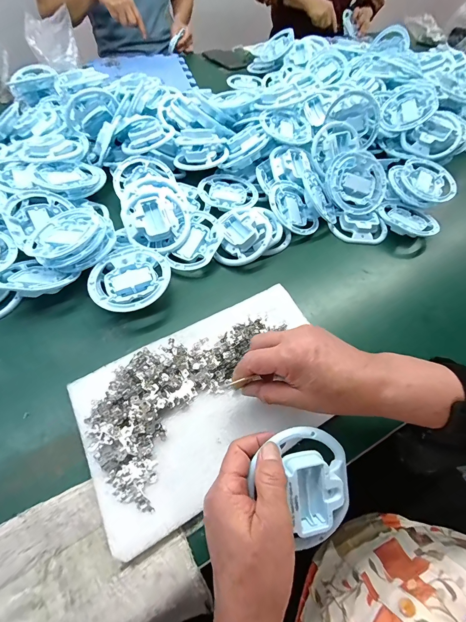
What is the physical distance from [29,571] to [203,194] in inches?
20.55

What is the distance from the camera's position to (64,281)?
402 millimetres

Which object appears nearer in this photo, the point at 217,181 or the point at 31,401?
the point at 31,401

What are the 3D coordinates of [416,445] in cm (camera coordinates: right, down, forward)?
(17.7, 13.0, 28.8)

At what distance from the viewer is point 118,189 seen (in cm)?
52.7

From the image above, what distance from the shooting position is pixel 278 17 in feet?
4.24

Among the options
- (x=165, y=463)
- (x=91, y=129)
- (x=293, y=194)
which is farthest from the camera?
(x=91, y=129)

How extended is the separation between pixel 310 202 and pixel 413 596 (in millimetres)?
507

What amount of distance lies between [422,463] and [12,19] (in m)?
1.58

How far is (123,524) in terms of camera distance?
0.27 meters

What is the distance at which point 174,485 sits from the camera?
0.29 metres

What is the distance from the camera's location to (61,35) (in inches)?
31.23

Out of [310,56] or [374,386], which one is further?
[310,56]

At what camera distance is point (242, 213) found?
18.84 inches

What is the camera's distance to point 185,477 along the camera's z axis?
29.2cm

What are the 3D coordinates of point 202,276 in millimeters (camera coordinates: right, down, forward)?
(-48, -54, 471)

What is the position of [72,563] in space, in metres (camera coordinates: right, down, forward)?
(-0.139, 0.218, 0.258)

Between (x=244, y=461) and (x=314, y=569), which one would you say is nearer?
(x=244, y=461)

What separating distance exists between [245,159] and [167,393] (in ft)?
1.43

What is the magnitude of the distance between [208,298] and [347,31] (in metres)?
1.46

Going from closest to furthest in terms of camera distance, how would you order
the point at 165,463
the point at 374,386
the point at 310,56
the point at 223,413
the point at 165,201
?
the point at 374,386, the point at 165,463, the point at 223,413, the point at 165,201, the point at 310,56

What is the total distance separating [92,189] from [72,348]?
306 millimetres

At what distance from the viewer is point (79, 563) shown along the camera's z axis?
0.847ft
